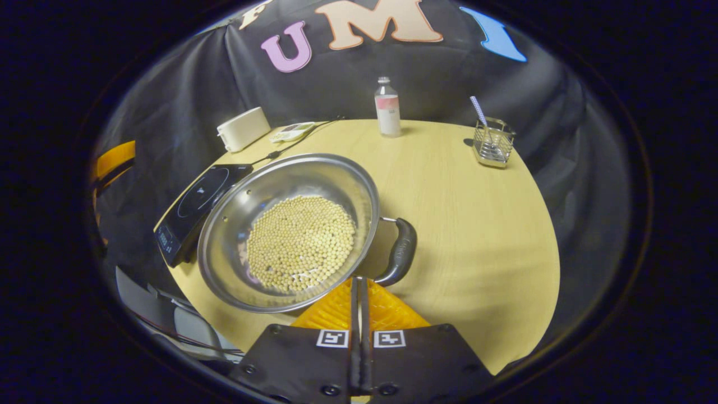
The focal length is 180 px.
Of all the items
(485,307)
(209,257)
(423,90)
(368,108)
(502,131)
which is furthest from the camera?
(368,108)

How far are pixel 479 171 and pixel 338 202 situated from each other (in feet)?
0.998

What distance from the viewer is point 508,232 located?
0.696 feet

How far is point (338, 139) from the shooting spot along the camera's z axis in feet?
1.685

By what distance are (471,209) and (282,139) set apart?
2.066 ft

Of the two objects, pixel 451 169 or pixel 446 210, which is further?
pixel 451 169

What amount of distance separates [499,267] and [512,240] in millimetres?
62

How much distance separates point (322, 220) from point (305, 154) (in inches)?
5.14

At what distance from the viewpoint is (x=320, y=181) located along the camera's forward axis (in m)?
0.298

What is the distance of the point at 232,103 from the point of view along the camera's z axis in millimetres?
619

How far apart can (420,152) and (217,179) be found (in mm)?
529

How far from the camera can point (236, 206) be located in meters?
0.274

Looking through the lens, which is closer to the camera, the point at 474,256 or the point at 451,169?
the point at 474,256

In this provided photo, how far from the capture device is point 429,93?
1.473ft

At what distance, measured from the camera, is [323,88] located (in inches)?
21.69

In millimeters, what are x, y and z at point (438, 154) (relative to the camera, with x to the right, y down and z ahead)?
(187, -142, 380)

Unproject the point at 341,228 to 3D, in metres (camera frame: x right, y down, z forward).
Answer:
(-0.026, 0.034, 0.263)

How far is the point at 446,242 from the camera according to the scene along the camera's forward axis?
0.229 m

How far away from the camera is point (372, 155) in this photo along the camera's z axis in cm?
41.8

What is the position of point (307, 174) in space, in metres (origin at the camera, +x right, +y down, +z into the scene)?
(-0.090, -0.065, 0.299)

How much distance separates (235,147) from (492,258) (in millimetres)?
883

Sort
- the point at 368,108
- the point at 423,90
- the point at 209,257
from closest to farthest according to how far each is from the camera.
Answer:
1. the point at 209,257
2. the point at 423,90
3. the point at 368,108

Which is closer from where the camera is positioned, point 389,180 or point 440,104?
point 389,180
